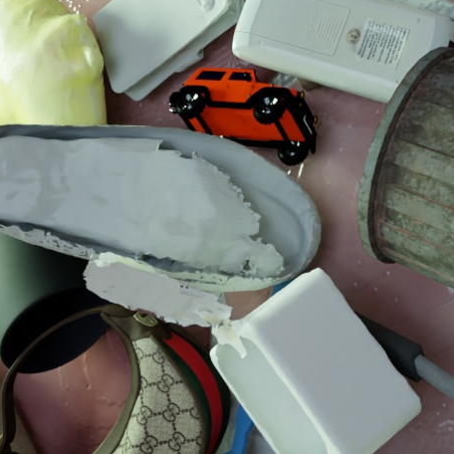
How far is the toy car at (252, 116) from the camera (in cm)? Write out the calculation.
Edge pixels: (169, 95), (315, 149)
Actual span ≈ 10.0 cm
Span in the image = √((315 − 169)² + (149 − 95)²) = 156 px
Focal length ≈ 910 px
Distance = focal length × actual span ÷ span in the image = 910 × 10.0 ÷ 156 = 58.3 cm
